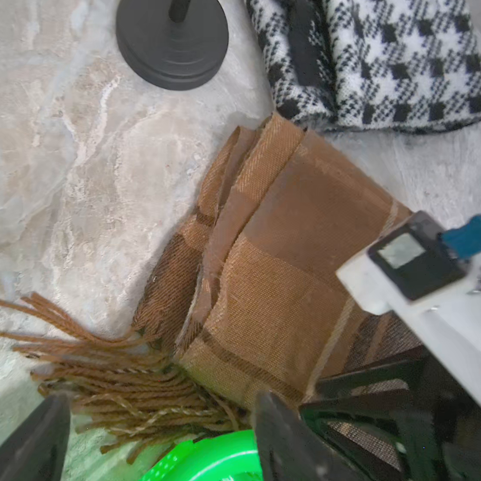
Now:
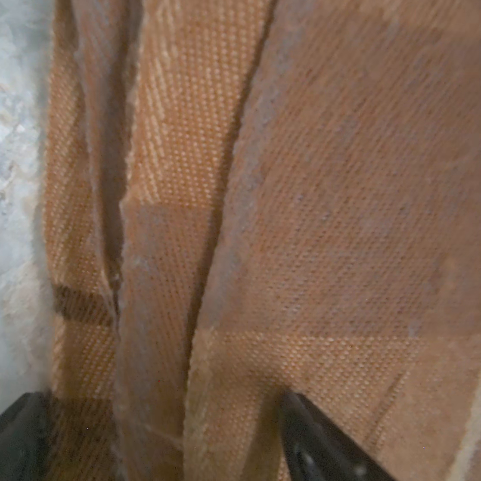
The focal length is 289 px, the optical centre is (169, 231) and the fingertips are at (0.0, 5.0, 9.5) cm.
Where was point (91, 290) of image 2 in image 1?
[206, 214]
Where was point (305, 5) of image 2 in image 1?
[299, 158]
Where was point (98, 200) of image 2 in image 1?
[223, 184]
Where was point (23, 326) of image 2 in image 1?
[178, 216]
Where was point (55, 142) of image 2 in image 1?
[211, 167]
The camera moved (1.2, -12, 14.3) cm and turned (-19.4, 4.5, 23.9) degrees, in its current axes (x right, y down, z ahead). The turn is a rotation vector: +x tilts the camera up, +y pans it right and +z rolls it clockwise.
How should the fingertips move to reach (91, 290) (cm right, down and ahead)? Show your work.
In image 1: (206, 214)
Lens distortion: small
With the camera's turn undone = (206, 214) rotated by (19.4, -4.5, -23.9) degrees = (153, 103)
Disparity in y = 103 − 290 = -187 px
Pixels from centre = 103 − 231 = -128 px
Depth = (focal length × move down − pixels from centre × move ahead) / disparity = (289 × (-12) − (-128) × 14.3) / (-187) = (-3468 − (-1830.4)) / (-187) = -1637.6 / (-187) = 8.8 cm
Right of the camera = (x − centre x) × depth / focal length = (91 − 169) × 8.8 / 289 = -2.4 cm
Down from the camera = (y − centre y) × depth / focal length = (290 − 231) × 8.8 / 289 = 1.8 cm
From the fingertips = (right, down, depth) − fingertips = (-2.4, 1.8, 8.8) − (0.0, 5.0, 9.5) = (-2.4, -3.2, -0.7) cm
Between the fingers? no
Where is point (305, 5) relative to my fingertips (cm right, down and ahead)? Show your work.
In image 1: (299, 158)
Lens distortion: small, but non-square pixels can throw off triangulation
Depth by eye ≈ 8.2 cm
Right of the camera ≈ 3.9 cm
Down from the camera ≈ -6.0 cm
From the fingertips = (right, down, depth) − fingertips = (3.9, -6.0, 8.2) − (0.0, 5.0, 9.5) = (3.9, -11.0, -1.3) cm
Between the fingers? no
